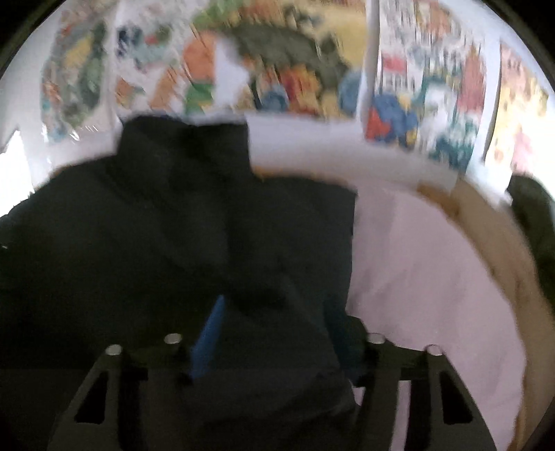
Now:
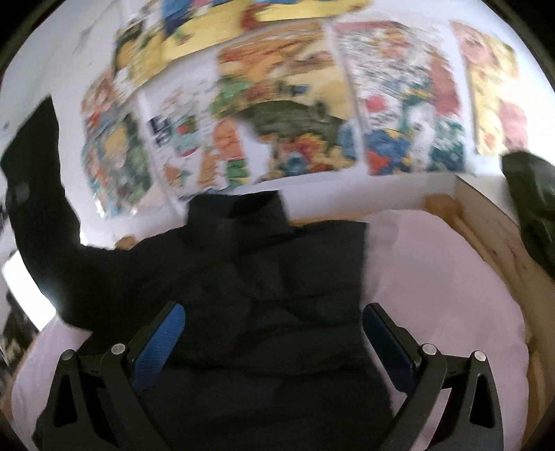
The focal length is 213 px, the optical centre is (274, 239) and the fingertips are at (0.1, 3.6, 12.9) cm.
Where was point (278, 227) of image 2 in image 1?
[235, 171]
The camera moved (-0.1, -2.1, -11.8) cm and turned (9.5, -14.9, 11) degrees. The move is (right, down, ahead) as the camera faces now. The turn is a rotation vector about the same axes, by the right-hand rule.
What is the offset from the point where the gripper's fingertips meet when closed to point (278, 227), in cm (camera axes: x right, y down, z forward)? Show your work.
Match in image 1: (235, 171)
Lens distortion: too large to triangulate
Depth by eye: about 38.9 cm
Right of the camera = (x - centre x) * depth / focal length = (278 - 274) * 38.9 / 213 = 0.7 cm
Down from the camera = (y - centre y) * depth / focal length = (227 - 239) * 38.9 / 213 = -2.2 cm
Offset = (right, down, depth) - fingertips = (0.7, -2.2, 38.9) - (0.1, 3.6, 12.9) = (0.6, -5.8, 26.0) cm
Between the fingers? no
